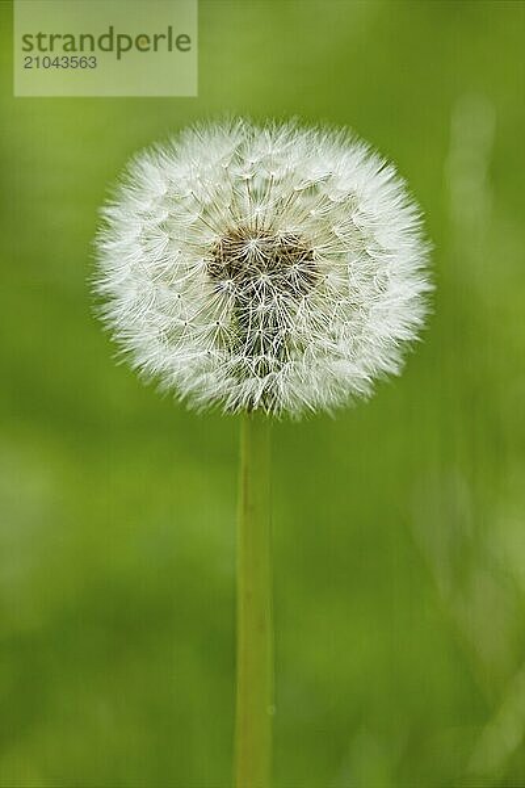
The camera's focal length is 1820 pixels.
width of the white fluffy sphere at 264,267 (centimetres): 4.6
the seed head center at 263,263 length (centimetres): 1.5
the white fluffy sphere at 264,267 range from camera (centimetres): 24.0
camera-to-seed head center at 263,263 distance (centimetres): 24.0
